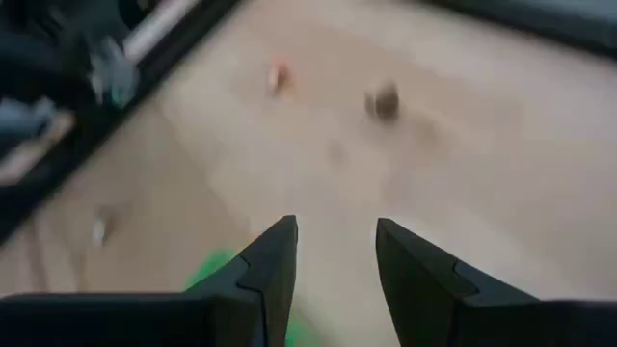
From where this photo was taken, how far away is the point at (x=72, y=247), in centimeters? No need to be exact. 40cm
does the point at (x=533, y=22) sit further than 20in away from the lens No
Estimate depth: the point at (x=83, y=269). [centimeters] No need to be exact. 37cm
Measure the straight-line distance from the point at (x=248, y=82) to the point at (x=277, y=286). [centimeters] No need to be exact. 36cm
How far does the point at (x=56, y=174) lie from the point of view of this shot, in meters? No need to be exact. 0.45m
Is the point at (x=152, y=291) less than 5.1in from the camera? No
